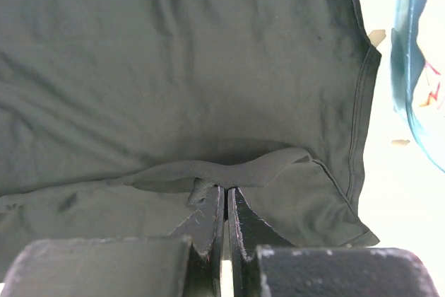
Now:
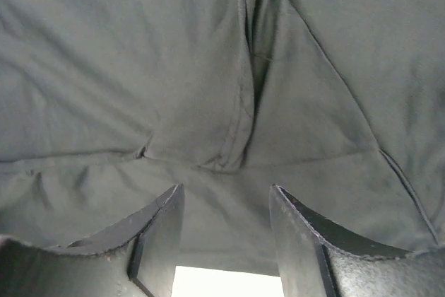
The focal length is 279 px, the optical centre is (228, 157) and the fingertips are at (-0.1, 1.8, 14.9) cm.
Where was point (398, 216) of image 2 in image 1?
[325, 194]
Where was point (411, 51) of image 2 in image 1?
[317, 85]
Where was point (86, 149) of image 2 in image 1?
[76, 176]
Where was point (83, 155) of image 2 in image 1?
[71, 184]
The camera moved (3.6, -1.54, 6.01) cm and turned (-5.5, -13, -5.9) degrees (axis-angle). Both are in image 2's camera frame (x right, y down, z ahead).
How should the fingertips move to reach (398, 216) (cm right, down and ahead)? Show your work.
Match in image 1: (325, 194)
Lens distortion: small
Corrected for the turn = (325, 194) rotated by (5.5, 13, 5.9) degrees = (398, 184)
Shift in y = 184 - 216 = -32 px
Pixels from centre = 184 - 157 = 27 px
Depth = (focal length * move down - pixels from centre * move ahead) / shift = (279 * (-1.54) - 27 * 6.01) / (-32) = (-429.66 - 162.27) / (-32) = -591.93 / (-32) = 18.5 cm
Right of the camera ~ 11.4 cm
Down from the camera ~ 4.0 cm
Offset = (right, down, depth) - fingertips = (11.4, 4.0, 18.5) - (-0.1, 1.8, 14.9) = (11.5, 2.2, 3.6) cm
Between the fingers? no
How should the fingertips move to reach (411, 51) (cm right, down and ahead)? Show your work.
Match in image 1: (317, 85)
Lens distortion: small
Corrected for the turn = (317, 85) rotated by (5.5, 13, 5.9) degrees = (408, 60)
Shift in y = 60 - 51 = 9 px, too small to triangulate
Depth by eye ~ 16.1 cm
Right of the camera ~ 10.7 cm
Down from the camera ~ -6.2 cm
Offset = (right, down, depth) - fingertips = (10.7, -6.2, 16.1) - (-0.1, 1.8, 14.9) = (10.8, -8.0, 1.2) cm
Between the fingers? no
